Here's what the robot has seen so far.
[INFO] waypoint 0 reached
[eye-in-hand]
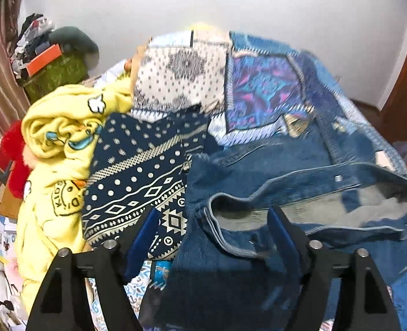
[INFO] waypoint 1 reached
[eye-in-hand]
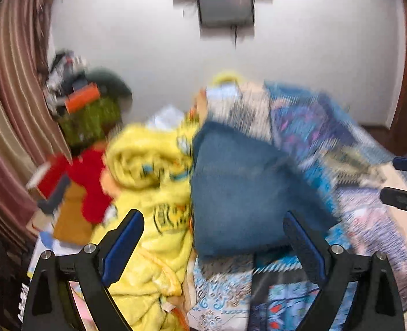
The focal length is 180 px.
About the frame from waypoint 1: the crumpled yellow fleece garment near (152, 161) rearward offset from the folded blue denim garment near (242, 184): 10.6 cm
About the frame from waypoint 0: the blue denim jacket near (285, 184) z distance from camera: 20.9 cm
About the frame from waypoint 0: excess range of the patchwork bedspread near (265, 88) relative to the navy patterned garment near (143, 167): 12.3 cm
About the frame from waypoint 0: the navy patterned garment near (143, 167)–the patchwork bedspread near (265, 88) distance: 32.6 cm
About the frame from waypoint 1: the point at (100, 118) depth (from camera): 118.2 cm
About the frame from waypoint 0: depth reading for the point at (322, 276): 4.8 cm
